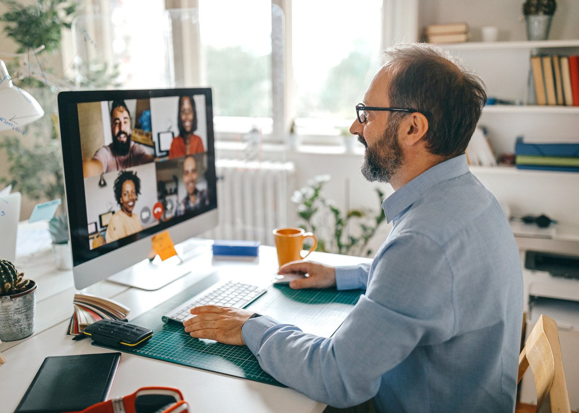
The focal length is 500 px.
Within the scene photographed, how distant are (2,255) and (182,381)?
0.67 metres

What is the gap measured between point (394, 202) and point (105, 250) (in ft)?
2.38

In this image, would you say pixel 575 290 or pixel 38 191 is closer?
pixel 38 191

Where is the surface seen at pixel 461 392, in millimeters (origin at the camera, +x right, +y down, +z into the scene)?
(328, 356, 957)

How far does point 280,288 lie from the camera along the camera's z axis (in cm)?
139

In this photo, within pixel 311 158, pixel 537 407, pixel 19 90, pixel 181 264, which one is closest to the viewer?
pixel 537 407

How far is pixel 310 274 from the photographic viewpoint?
140 cm

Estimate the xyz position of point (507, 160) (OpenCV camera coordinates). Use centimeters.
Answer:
(113, -24, 261)

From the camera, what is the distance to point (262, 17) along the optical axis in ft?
9.47

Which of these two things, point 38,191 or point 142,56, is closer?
point 38,191

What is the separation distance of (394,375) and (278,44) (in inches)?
80.5

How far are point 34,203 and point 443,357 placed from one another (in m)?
1.25

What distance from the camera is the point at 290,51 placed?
3.14m

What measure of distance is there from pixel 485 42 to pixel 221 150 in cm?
170

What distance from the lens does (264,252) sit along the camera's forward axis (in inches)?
67.8

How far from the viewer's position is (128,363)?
1.01 m

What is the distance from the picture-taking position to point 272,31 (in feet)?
8.66

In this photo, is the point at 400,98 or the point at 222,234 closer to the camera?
the point at 400,98

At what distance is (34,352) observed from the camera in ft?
3.47

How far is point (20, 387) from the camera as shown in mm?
929

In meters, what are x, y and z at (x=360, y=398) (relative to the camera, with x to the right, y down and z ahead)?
(0.13, 0.34, 0.88)

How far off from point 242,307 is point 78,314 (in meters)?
0.38

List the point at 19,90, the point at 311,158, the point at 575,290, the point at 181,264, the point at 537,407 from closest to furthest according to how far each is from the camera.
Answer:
1. the point at 537,407
2. the point at 19,90
3. the point at 181,264
4. the point at 575,290
5. the point at 311,158
